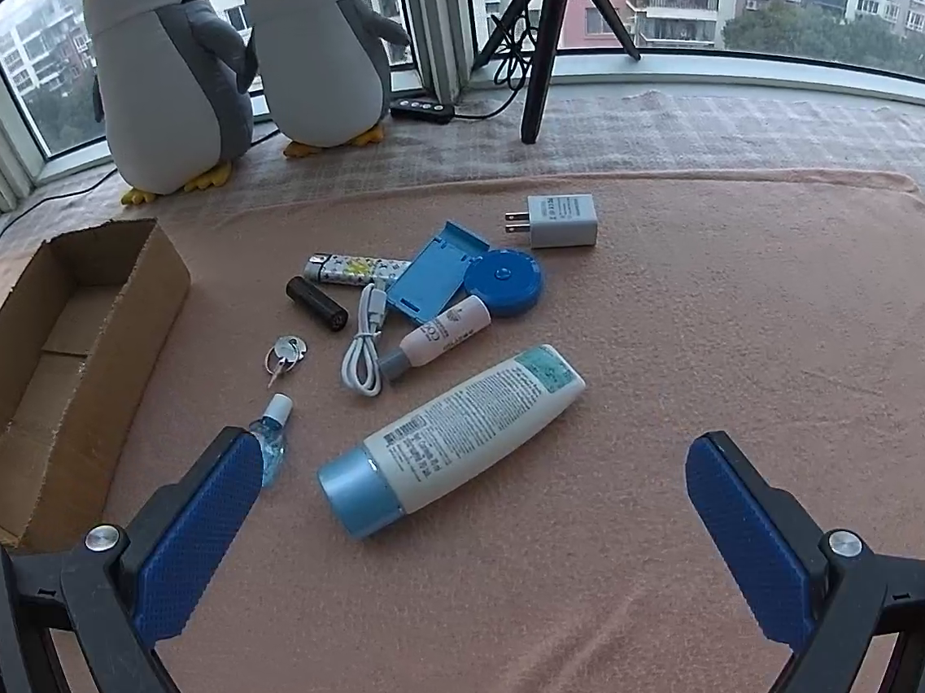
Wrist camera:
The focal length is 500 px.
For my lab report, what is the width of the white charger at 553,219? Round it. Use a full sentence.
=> The white charger at 553,219 is approximately 0.04 m in width.
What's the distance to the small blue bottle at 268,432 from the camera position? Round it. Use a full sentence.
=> As far as I can tell, the small blue bottle at 268,432 is 0.26 m from the camera.
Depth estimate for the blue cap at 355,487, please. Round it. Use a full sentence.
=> As far as I can tell, the blue cap at 355,487 is 0.22 m from the camera.
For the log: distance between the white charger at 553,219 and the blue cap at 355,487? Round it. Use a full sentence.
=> The distance separating the white charger at 553,219 and the blue cap at 355,487 is roughly 0.21 m.
